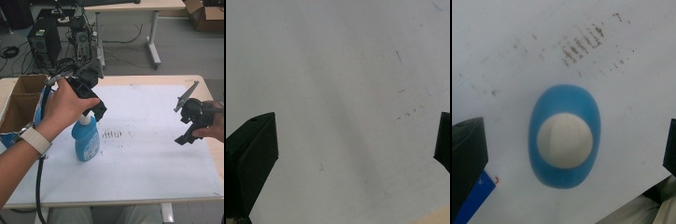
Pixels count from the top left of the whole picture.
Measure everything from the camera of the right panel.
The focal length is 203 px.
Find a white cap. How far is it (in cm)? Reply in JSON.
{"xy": [565, 140], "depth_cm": 12.3}
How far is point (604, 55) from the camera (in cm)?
29.5
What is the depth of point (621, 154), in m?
0.307
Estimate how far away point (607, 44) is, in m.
0.294
